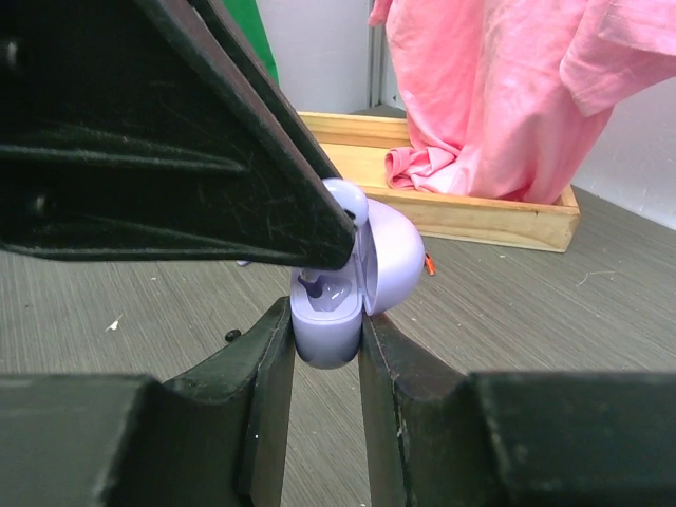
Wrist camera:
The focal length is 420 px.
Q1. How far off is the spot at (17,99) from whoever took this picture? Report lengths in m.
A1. 0.074 m

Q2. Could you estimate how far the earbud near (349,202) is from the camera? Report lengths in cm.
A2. 10.7 cm

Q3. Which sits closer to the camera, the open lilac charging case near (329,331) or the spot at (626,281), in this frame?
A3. the open lilac charging case near (329,331)

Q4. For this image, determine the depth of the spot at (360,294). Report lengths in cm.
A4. 11.9 cm

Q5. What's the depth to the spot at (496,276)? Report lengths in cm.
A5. 44.2 cm

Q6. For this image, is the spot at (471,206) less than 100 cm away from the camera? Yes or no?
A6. yes

